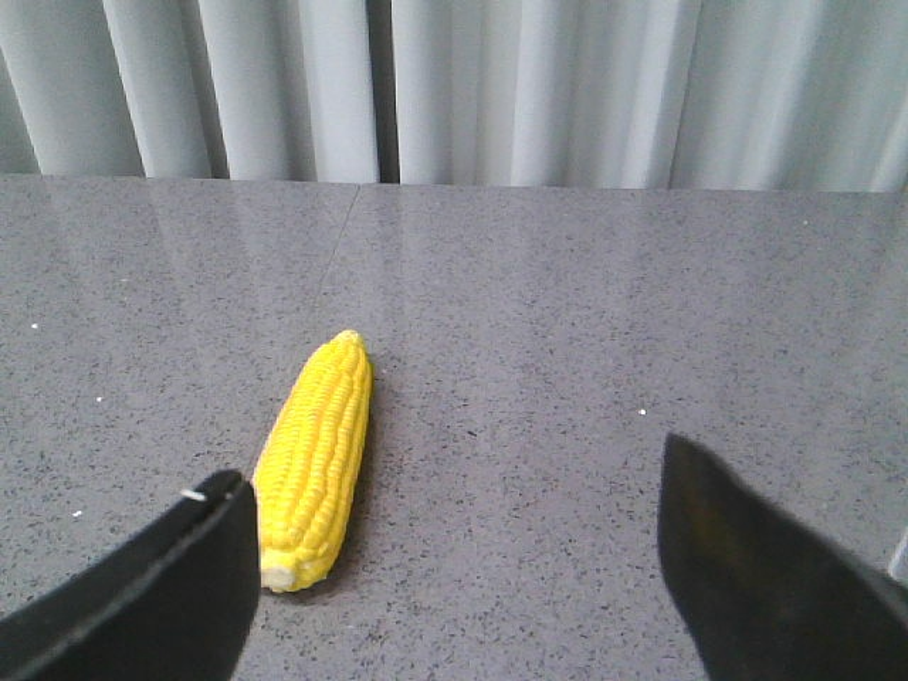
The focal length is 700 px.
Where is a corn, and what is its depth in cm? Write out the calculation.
Location: (304, 481)
Edge pixels: (263, 450), (357, 470)
Size in pixels = sqrt((357 - 263)**2 + (470 - 450)**2) = 96 px
Physical size ~ 4.7 cm
Distance from the camera = focal length * physical size / size in pixels = 700 * 4.7 / 96 = 34.3 cm
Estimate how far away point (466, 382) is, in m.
0.452
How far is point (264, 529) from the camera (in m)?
0.305
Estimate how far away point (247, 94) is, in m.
0.681
